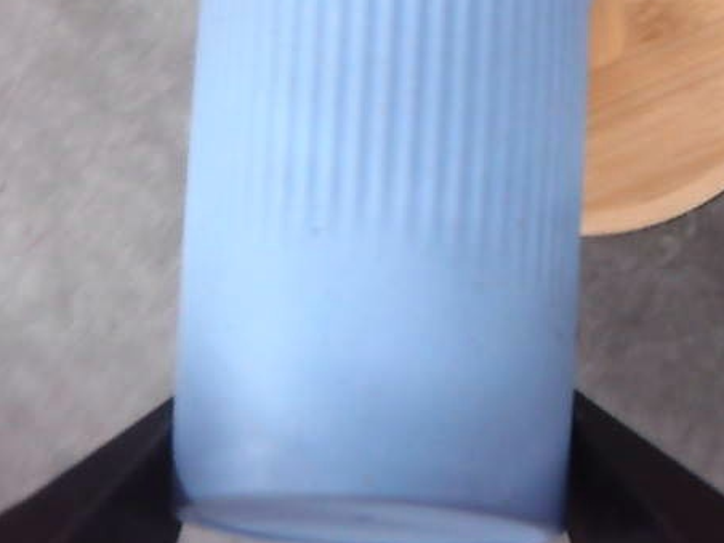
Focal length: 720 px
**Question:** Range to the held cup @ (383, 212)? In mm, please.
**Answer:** About 85 mm.

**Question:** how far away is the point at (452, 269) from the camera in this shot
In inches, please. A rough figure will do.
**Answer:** About 3 in.

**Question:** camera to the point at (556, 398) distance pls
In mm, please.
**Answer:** About 94 mm.

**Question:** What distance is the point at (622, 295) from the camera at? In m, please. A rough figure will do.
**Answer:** About 0.26 m.

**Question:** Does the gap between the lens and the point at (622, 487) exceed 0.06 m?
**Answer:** Yes.

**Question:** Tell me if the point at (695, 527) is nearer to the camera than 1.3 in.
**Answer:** No.

